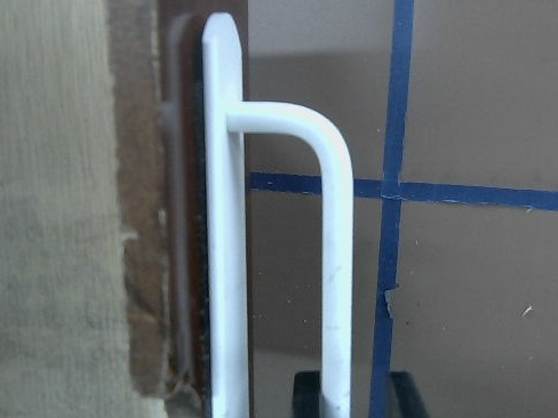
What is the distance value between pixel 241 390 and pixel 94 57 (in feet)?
0.43

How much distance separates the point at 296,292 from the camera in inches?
11.68

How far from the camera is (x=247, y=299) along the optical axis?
16.8 cm

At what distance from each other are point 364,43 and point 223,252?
0.17 m

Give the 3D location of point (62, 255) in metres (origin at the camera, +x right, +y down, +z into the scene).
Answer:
(-0.085, 0.018, 0.216)

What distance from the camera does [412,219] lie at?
27.6cm

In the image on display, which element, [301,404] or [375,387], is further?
[375,387]

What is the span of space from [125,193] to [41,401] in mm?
129

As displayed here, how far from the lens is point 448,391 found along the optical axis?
284mm

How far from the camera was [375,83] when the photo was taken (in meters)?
0.27

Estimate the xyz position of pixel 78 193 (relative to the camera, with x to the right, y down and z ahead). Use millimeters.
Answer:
(-77, -6, 211)

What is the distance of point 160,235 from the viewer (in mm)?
143

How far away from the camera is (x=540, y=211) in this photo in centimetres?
26.0

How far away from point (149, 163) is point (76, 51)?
8.7 centimetres

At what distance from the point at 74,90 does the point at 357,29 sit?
142mm

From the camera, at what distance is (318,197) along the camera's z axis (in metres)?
0.29

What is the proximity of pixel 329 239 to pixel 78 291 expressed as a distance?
124mm

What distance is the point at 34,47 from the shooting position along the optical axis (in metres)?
0.20

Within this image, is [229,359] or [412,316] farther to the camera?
[412,316]

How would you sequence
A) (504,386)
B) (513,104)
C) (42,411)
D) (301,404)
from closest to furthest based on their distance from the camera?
(301,404)
(42,411)
(513,104)
(504,386)

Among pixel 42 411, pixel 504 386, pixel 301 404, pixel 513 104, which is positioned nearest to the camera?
pixel 301 404

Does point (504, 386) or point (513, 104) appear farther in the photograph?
point (504, 386)

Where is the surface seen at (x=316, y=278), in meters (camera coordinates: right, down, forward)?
(0.021, 0.038, 0.293)
